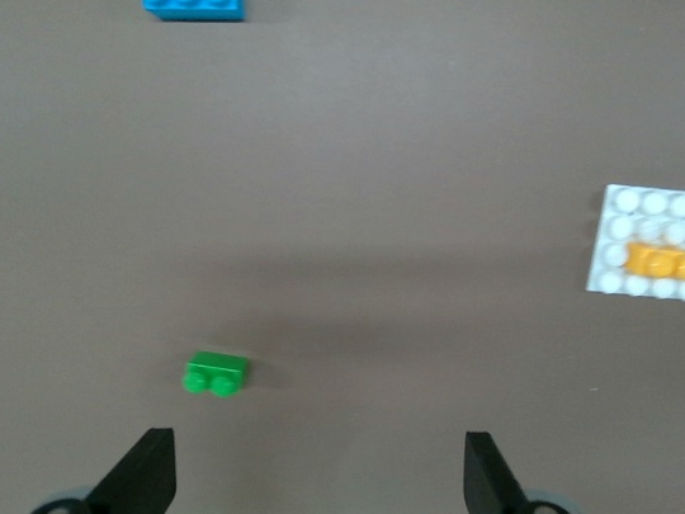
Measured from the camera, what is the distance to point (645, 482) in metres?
0.64

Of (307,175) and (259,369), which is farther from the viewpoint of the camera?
(259,369)

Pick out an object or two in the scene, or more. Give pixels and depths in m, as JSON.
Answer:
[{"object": "yellow block", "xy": [667, 260], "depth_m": 0.529}, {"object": "green brick", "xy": [217, 373], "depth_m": 0.577}]

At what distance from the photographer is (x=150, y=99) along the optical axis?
1.804 ft

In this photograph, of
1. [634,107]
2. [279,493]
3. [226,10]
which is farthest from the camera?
[279,493]

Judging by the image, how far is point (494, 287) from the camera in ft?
1.92

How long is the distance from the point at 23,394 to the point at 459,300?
0.57 metres

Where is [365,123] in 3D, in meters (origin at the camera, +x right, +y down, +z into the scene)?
(0.026, -0.148, 0.547)

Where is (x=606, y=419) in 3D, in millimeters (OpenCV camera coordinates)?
(338, 208, 617)

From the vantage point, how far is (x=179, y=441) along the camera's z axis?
2.108ft

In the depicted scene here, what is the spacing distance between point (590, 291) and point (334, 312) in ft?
1.02

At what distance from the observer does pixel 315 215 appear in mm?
571

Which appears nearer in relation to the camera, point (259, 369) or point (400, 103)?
point (400, 103)

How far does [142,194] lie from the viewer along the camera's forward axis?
573 millimetres

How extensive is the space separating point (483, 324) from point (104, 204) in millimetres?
472

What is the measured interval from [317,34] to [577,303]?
434 mm

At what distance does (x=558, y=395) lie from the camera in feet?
2.01

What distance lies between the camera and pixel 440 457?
63.5 centimetres
